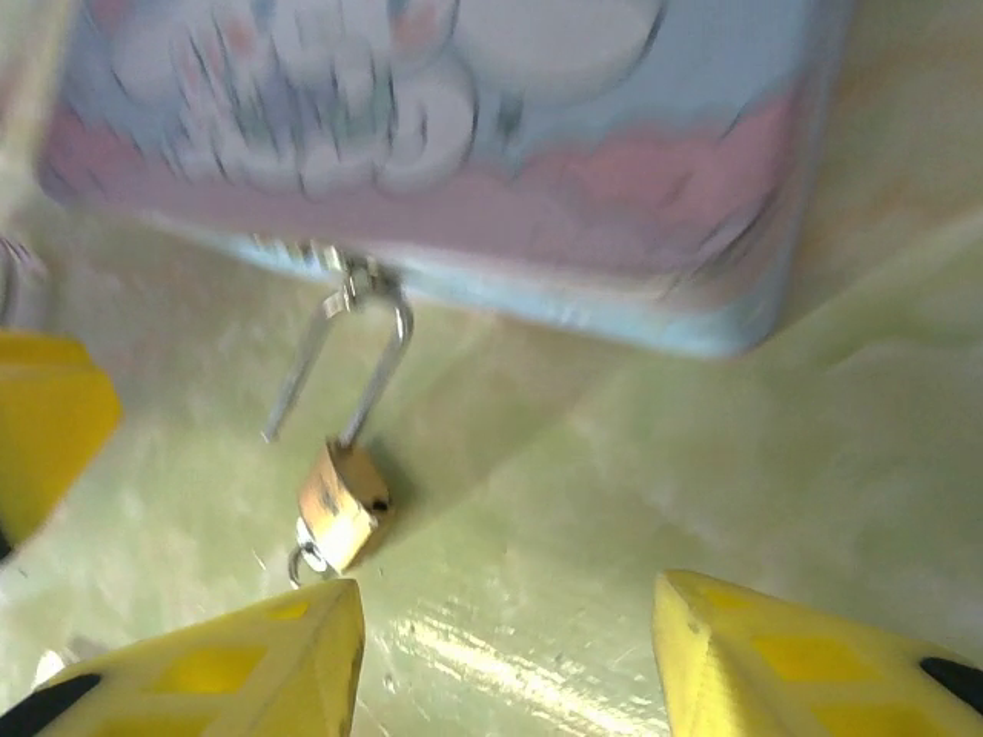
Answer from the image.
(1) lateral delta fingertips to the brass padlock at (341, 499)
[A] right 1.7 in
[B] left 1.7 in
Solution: B
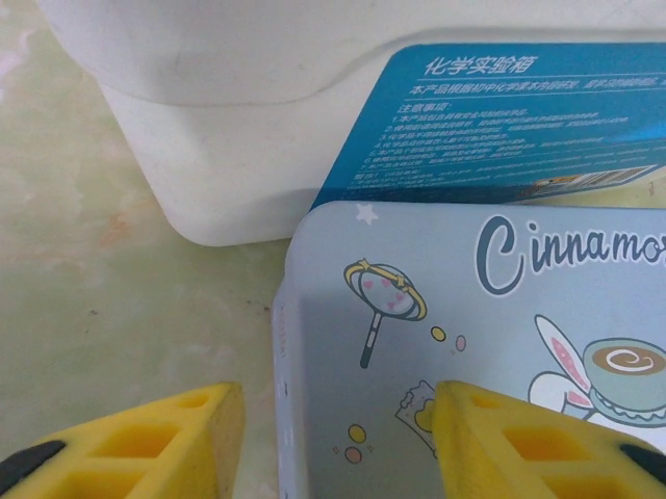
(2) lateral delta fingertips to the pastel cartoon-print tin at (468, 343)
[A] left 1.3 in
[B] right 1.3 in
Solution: B
